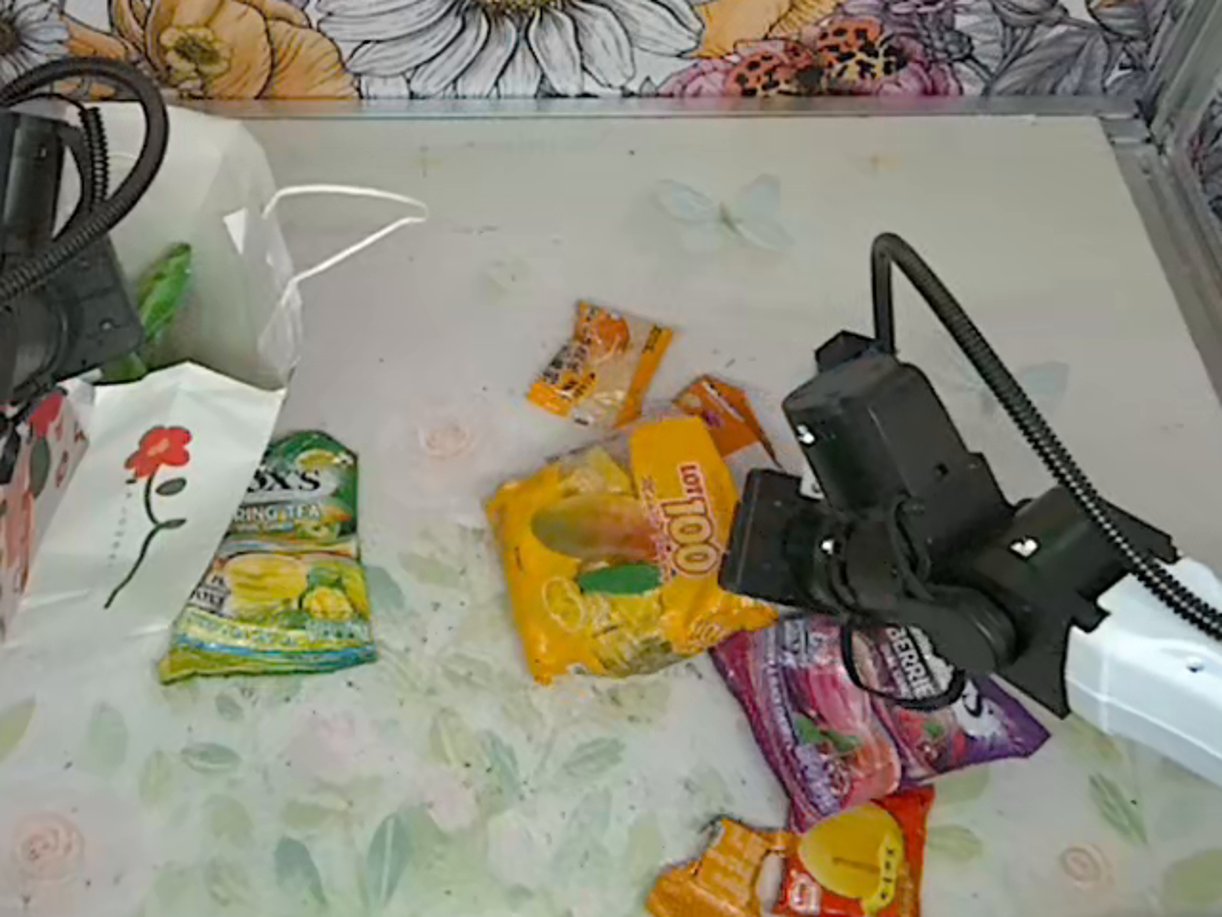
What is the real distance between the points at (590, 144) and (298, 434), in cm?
39.3
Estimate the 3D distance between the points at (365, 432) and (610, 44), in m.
0.414
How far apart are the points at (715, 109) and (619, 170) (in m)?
0.139
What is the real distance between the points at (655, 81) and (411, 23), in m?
0.226
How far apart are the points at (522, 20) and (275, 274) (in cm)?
45.9
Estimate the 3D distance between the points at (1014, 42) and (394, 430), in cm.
64.1
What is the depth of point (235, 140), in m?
0.879
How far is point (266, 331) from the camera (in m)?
0.832
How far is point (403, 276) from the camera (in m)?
1.136
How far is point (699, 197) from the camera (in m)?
1.183
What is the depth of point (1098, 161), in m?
1.224
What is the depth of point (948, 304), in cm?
60.0
